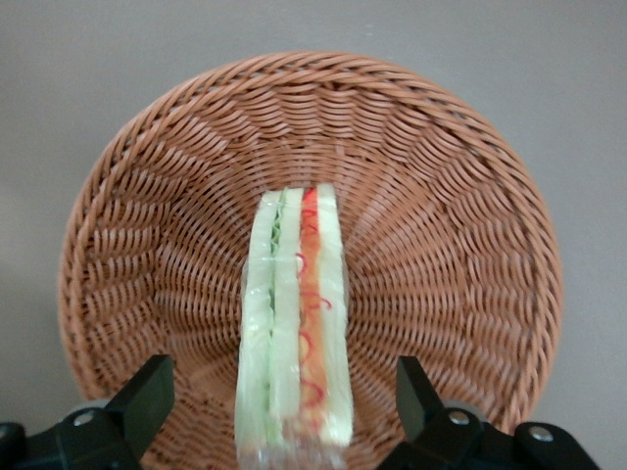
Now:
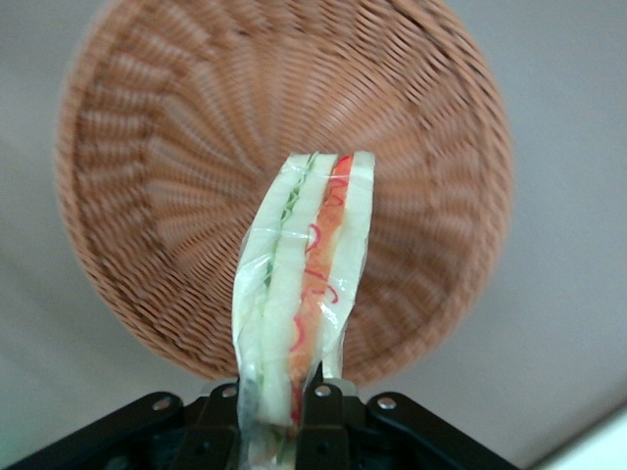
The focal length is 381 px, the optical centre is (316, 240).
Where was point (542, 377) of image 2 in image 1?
out of view
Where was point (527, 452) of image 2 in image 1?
out of view
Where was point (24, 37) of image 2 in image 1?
[19, 147]
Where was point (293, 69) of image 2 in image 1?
[316, 172]
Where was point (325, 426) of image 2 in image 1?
on the gripper
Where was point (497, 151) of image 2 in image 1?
[541, 254]
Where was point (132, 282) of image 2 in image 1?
hidden
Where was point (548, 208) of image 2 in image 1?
[580, 295]
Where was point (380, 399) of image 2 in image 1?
on the gripper
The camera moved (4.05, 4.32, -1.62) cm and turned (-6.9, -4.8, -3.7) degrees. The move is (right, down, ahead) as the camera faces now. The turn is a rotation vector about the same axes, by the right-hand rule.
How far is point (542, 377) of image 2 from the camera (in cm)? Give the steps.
In image 1: out of view, so can't triangulate
Depth by eye ≈ 30.2 cm
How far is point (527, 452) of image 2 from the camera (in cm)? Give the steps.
In image 1: out of view, so can't triangulate
Depth by eye ≈ 32.1 cm
